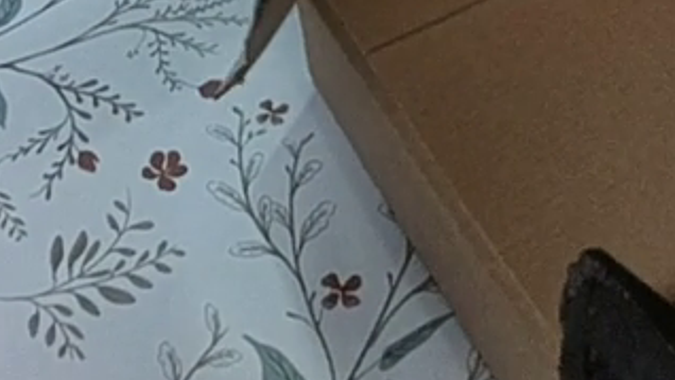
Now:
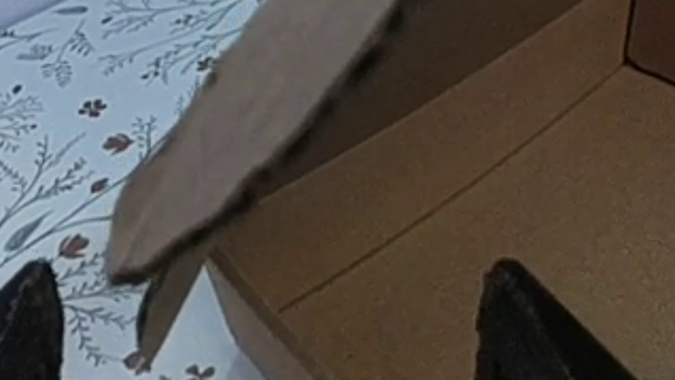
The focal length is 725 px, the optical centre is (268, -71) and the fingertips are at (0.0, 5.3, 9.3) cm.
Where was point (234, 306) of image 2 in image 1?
[319, 43]
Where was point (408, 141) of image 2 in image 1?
out of view
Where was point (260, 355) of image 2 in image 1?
[337, 97]
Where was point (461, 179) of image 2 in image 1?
out of view
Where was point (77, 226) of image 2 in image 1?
out of view
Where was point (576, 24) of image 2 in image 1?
out of view
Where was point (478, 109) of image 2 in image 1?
out of view
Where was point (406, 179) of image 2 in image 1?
out of view
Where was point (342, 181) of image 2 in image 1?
out of view
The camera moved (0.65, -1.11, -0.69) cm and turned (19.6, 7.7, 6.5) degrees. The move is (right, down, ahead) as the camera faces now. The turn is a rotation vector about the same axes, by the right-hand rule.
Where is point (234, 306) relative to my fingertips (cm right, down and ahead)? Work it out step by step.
Same point in image 1: (319, 43)
Lens distortion: too large to triangulate
Depth by eye ≈ 21.8 cm
Right of the camera ≈ -1.1 cm
Down from the camera ≈ 12.5 cm
Offset = (right, down, depth) - fingertips = (-1.1, 12.5, 21.8) - (0.0, 5.3, 9.3) = (-1.1, 7.2, 12.5) cm
Is that point where the fingertips would close? no
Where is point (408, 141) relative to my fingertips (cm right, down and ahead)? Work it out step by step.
Same point in image 1: out of view, so can't triangulate
Depth by eye ≈ 27.5 cm
Right of the camera ≈ 5.5 cm
Down from the camera ≈ 8.4 cm
Offset = (right, down, depth) - fingertips = (5.5, 8.4, 27.5) - (0.0, 5.3, 9.3) = (5.5, 3.1, 18.2) cm
Is that point where the fingertips would close? no
